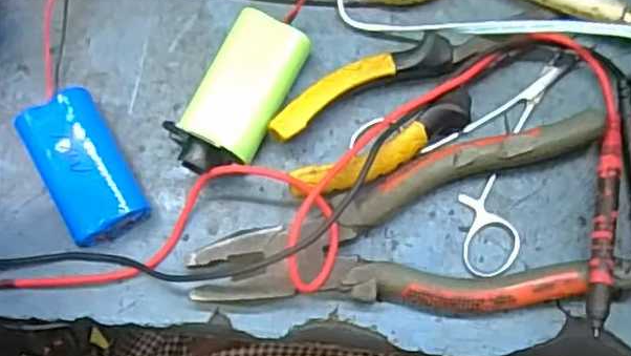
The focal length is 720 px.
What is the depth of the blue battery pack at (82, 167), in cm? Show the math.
Opposite edges: (47, 101), (117, 233)
Real span ≈ 6.8 cm
Span in the image = sqrt((117 - 47)^2 + (233 - 101)^2) = 149 px
Depth = focal length * real span / span in the image = 720 * 6.8 / 149 = 32.9 cm
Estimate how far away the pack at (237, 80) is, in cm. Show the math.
Opposite edges: (288, 24), (188, 169)
Real span ≈ 8.0 cm
Span in the image = sqrt((288 - 188)^2 + (169 - 24)^2) = 176 px
Depth = focal length * real span / span in the image = 720 * 8.0 / 176 = 32.7 cm
